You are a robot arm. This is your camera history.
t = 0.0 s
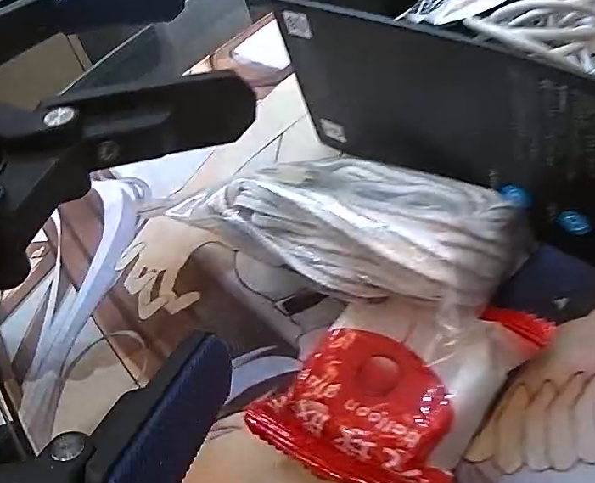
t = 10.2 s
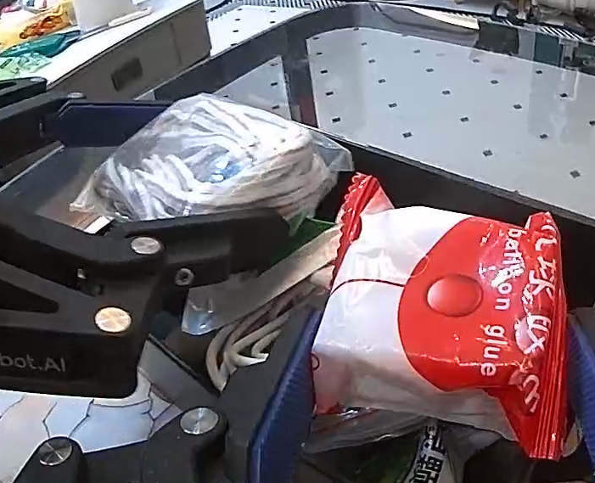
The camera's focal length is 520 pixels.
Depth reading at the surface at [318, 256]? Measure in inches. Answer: 6.7 in
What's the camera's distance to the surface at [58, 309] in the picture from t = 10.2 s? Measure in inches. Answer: 4.1 in
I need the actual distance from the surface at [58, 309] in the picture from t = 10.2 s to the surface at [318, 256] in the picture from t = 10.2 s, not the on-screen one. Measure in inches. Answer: 3.6 in
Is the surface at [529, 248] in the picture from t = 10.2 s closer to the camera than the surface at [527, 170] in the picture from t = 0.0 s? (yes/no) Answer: yes
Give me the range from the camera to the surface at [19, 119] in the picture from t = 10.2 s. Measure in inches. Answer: 6.6 in
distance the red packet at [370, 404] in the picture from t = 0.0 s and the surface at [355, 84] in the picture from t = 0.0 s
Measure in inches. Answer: 4.3 in
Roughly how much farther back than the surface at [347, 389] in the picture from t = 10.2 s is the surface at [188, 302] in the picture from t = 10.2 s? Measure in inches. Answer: 2.1 in
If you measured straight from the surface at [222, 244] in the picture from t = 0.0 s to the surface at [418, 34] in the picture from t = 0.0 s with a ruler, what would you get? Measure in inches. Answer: 4.6 in
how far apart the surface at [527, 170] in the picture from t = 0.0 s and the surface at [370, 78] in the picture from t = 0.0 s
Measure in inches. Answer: 2.4 in
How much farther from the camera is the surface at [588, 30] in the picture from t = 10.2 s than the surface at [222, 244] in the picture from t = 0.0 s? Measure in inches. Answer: 50.3 in
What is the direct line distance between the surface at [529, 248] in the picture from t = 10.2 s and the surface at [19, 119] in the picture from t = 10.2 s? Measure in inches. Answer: 6.7 in
